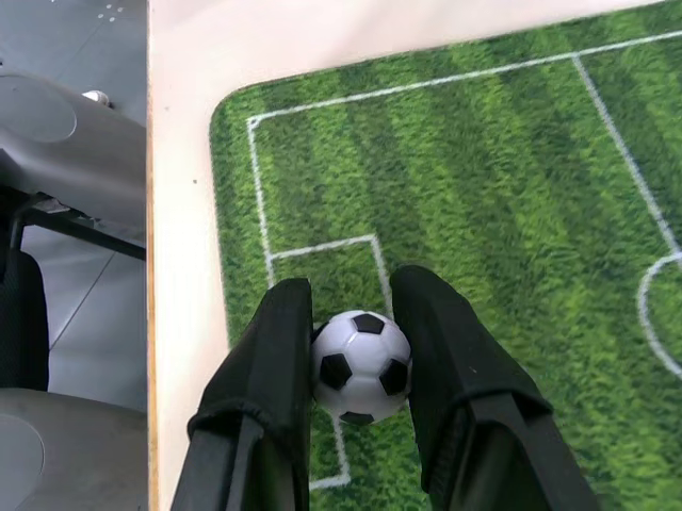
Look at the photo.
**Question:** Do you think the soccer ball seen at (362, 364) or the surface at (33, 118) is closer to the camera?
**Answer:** The soccer ball seen at (362, 364)

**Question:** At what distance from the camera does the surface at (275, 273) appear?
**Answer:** Around 12.3 cm

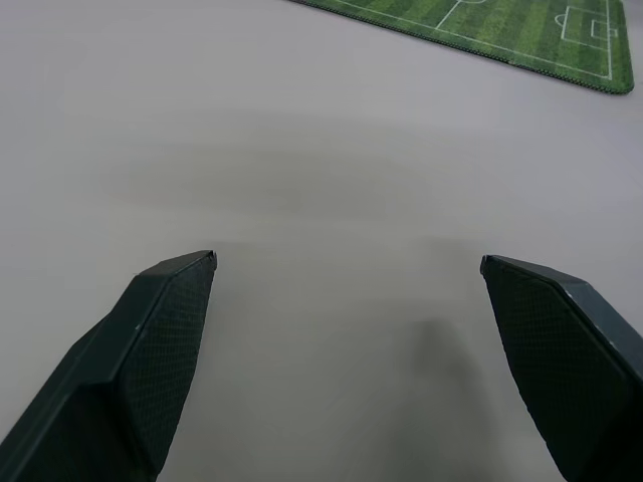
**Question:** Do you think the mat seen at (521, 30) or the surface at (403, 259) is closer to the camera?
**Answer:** The surface at (403, 259)

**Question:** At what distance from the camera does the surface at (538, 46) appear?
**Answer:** Around 24.6 cm

